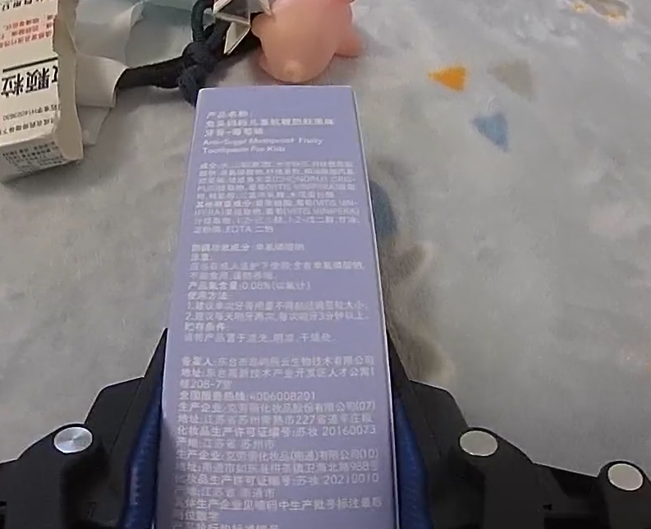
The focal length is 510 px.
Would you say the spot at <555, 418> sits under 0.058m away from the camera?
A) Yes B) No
B)
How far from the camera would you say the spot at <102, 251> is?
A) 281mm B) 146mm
B)
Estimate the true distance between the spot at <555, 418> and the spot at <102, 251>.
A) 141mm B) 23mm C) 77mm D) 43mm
A)
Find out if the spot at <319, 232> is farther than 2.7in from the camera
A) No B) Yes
B)
